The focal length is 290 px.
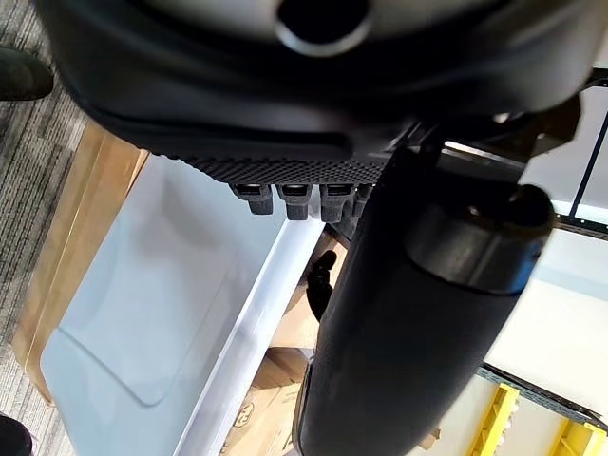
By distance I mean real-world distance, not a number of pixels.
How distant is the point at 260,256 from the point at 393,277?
0.186m

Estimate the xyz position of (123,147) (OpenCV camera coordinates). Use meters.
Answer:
(-0.344, -0.163, 0.510)

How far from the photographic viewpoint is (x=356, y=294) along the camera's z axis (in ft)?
0.215

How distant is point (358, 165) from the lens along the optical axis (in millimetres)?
75

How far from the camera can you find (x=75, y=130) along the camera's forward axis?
525 mm

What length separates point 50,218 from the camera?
1.755ft

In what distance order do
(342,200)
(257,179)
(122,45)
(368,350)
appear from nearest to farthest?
(122,45)
(368,350)
(257,179)
(342,200)

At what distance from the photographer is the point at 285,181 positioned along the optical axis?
97mm

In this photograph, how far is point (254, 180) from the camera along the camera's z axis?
0.309 feet

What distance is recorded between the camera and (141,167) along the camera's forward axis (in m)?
0.478

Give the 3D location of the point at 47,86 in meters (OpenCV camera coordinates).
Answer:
(-0.466, -0.264, 0.487)

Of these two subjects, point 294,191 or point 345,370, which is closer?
point 345,370

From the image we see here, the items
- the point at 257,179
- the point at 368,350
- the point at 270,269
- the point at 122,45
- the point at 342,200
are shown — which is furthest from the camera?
the point at 270,269

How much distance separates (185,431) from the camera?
219 mm

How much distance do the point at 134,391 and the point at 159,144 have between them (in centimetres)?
30.4

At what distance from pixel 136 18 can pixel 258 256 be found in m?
0.198

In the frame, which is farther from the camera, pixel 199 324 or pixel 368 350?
pixel 199 324

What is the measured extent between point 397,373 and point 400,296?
0.071ft

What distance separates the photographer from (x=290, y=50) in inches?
1.89

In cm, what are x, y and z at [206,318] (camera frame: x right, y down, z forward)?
(-9.5, 6.8, 24.6)

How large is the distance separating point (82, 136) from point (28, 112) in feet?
0.258

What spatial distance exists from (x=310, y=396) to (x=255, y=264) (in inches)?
6.17

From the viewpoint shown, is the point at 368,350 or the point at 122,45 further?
the point at 368,350
